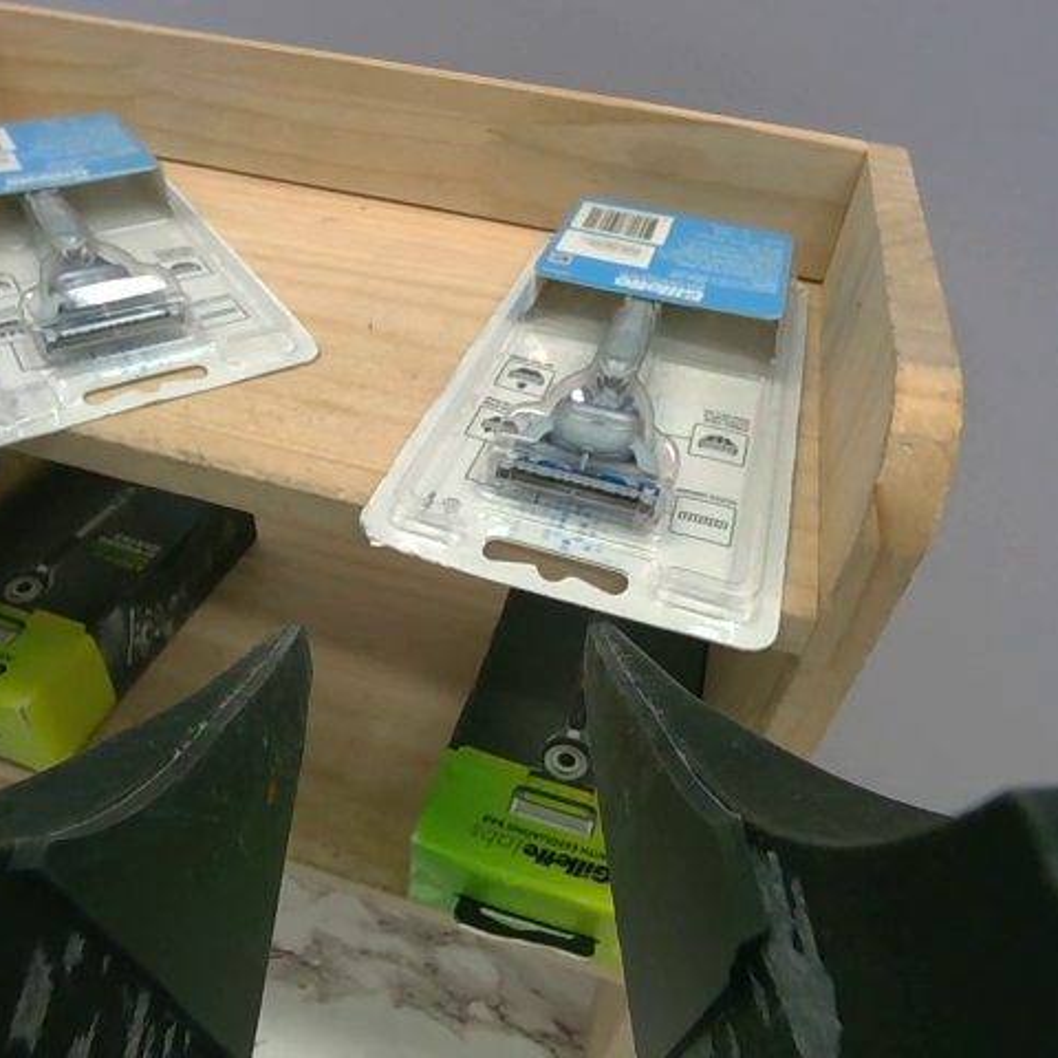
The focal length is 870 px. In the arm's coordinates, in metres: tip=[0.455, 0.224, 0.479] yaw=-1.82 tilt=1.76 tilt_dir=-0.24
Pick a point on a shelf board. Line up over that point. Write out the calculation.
Shelf board: at (393, 285)
Where the gripper would land: (436, 755)
Gap right in the image ≈ -0.022 m
Gap up in the image ≈ 0.198 m
Image right, in the arm's axes = (cos(yaw), sin(yaw)) = (cos(-1.82), sin(-1.82)) = (-0.247, -0.969)
Image up, in the arm's axes = (-sin(yaw), cos(yaw)) = (0.969, -0.247)
Move = gap right × image right + gap up × image up = -0.022 × (-0.247, -0.969) + 0.198 × (0.969, -0.247) = (0.197, -0.028) m
Goal = tip + move = (0.455, 0.224) + (0.197, -0.028) = (0.652, 0.196) m
Distance to move = √(0.197² + (-0.028)²) = 0.199 m
Lined up to begin with (within 0.02 m)? 0.199 ≥ 0.02, so no
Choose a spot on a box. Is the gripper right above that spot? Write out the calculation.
Box: at (16, 644)
Where the gripper would land: (436, 755)
Gap right in the image ≈ -0.185 m
Gap up in the image ≈ 0.163 m
Image right, in the arm's axes = (cos(yaw), sin(yaw)) = (cos(-1.82), sin(-1.82)) = (-0.247, -0.969)
Image up, in the arm's axes = (-sin(yaw), cos(yaw)) = (0.969, -0.247)
Move = gap right × image right + gap up × image up = -0.185 × (-0.247, -0.969) + 0.163 × (0.969, -0.247) = (0.204, 0.139) m
Goal = tip + move = (0.455, 0.224) + (0.204, 0.139) = (0.659, 0.363) m
Distance to move = √(0.204² + 0.139²) = 0.247 m
Lined up (within 0.02 m)? 0.247 ≥ 0.02, so no
